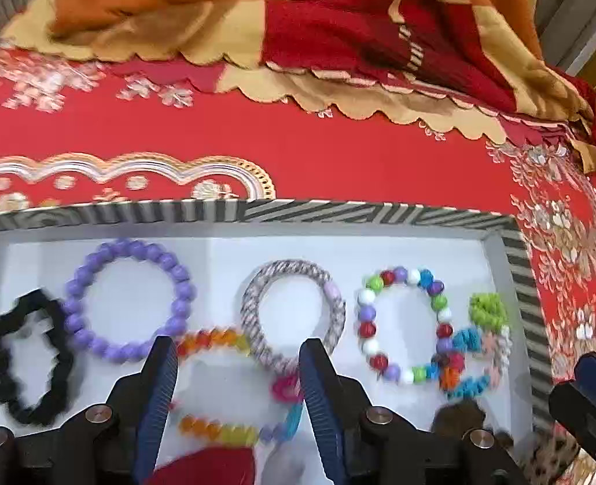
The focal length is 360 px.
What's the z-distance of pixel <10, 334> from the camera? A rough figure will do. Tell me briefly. Pixel <10, 334> appears at a camera distance of 14 centimetres.
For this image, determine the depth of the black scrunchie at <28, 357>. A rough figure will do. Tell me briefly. Along the camera's viewing axis, the black scrunchie at <28, 357> is 14 centimetres out.
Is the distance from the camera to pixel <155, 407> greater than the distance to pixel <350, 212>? no
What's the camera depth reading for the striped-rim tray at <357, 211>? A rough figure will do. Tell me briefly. The striped-rim tray at <357, 211> has a depth from the camera of 19 centimetres.
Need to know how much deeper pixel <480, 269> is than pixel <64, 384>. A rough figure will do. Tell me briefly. Compared with pixel <64, 384>, pixel <480, 269> is farther from the lens by 9 centimetres.
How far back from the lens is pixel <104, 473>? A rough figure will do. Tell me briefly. The z-distance from the camera to pixel <104, 473> is 6 centimetres.
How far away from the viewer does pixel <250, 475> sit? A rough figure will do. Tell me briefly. In camera coordinates, pixel <250, 475> has a depth of 14 centimetres.
